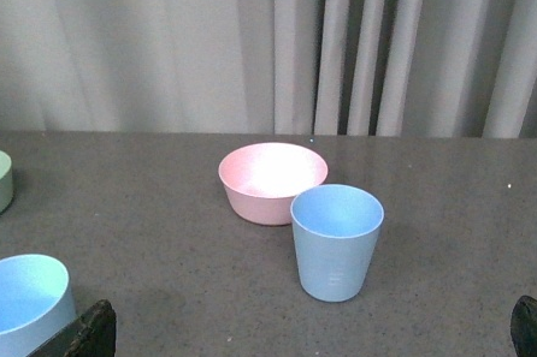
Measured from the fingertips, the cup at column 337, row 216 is 34 cm away.
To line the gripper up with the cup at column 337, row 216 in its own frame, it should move 5 cm to the right and 16 cm down.
